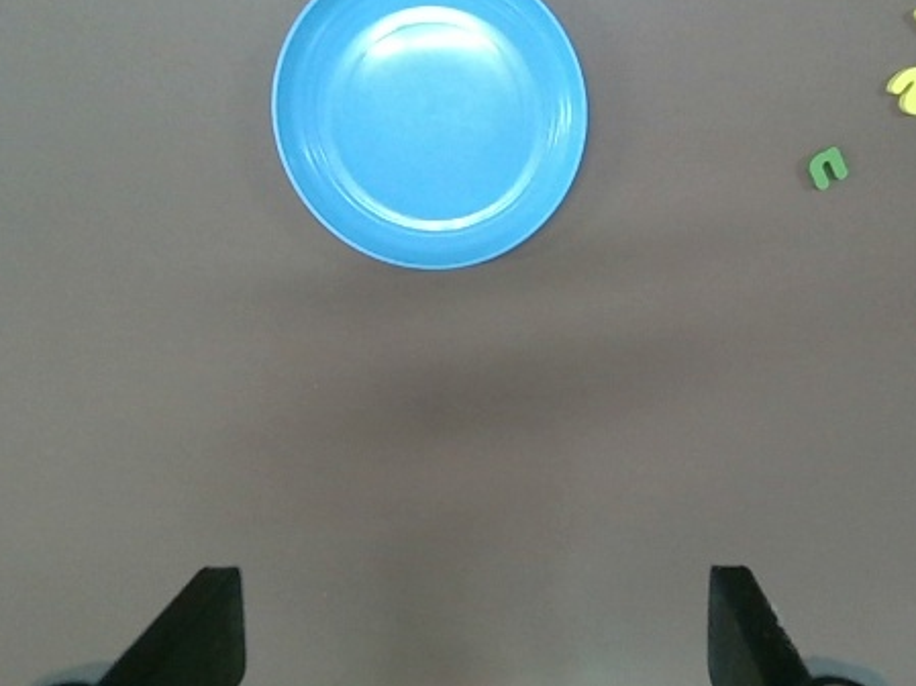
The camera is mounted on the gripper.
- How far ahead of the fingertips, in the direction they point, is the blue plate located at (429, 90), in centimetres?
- 35.9cm
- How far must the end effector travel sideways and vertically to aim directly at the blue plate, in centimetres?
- 5.4cm to the left; 15.6cm up
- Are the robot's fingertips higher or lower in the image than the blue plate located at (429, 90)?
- lower
